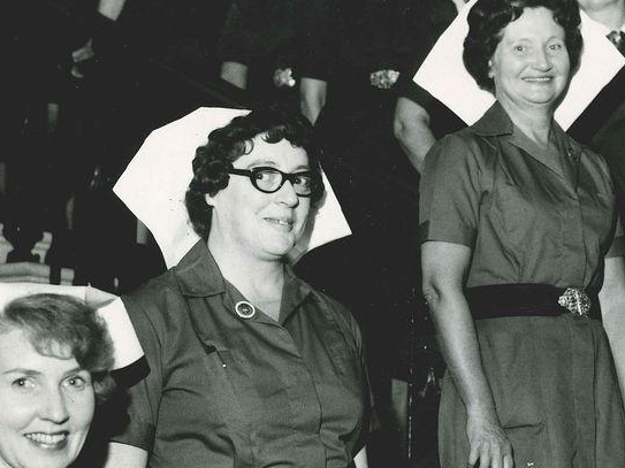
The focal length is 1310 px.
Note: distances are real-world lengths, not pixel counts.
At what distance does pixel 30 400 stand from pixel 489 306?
1.12m

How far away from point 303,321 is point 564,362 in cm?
64

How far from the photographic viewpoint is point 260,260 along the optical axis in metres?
2.79

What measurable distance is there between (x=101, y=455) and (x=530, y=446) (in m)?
0.96

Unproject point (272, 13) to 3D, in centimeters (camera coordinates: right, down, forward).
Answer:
(-15, -80, 474)

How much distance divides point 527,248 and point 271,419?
0.80 metres

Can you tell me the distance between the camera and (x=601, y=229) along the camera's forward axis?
10.3ft

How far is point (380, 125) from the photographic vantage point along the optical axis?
168 inches

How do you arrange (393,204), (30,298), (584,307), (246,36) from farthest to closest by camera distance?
(246,36), (393,204), (584,307), (30,298)

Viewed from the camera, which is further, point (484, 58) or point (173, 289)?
point (484, 58)

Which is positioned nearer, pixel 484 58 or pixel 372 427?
pixel 372 427

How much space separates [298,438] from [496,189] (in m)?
0.84

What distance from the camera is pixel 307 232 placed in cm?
308

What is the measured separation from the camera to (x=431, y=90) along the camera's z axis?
11.8 ft

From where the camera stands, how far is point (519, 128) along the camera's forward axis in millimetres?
3219

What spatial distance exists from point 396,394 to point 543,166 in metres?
1.38

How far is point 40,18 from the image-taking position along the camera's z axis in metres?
4.34

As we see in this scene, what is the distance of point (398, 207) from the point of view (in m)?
3.67

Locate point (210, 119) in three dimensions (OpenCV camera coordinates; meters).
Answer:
(-0.24, -0.27, 3.03)

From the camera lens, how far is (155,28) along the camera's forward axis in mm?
5160

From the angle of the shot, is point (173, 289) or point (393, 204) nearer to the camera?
point (173, 289)

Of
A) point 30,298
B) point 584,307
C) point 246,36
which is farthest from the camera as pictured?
point 246,36

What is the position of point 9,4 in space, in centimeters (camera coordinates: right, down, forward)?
(-105, -80, 456)
